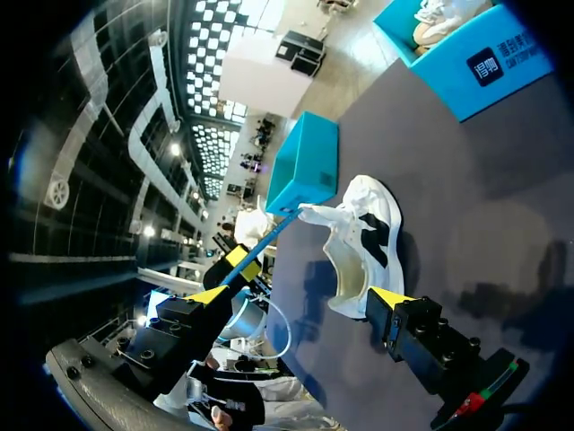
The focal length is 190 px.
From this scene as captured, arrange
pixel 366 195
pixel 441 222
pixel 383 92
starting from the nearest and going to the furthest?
pixel 441 222 < pixel 366 195 < pixel 383 92

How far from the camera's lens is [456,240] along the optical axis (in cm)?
20.1

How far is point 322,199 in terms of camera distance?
2.020ft

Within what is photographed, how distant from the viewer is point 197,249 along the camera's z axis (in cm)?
709.7

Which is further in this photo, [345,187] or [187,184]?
[187,184]

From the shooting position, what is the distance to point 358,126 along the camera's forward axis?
1.674 feet

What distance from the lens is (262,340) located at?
11.703 ft

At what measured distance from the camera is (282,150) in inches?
32.71

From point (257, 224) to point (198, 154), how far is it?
22.256ft

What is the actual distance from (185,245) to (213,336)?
27.387 ft

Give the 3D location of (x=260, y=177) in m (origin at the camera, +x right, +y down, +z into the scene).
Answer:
(-1.472, -1.636, 6.877)

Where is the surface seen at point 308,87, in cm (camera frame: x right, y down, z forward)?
(27.2, -388.7, 451.8)

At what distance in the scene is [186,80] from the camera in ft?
14.359

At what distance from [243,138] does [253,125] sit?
26.15 inches

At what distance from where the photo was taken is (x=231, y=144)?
6978mm

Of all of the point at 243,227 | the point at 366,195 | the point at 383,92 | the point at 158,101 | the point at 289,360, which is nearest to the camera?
the point at 366,195

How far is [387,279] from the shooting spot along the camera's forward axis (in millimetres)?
268

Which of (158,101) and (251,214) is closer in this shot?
(251,214)

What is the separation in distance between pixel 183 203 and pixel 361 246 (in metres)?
8.586

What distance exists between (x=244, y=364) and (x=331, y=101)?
5074mm

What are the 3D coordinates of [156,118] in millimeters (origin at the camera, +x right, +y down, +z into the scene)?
(-4894, -3480, 4349)

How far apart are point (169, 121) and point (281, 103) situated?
169.97 inches
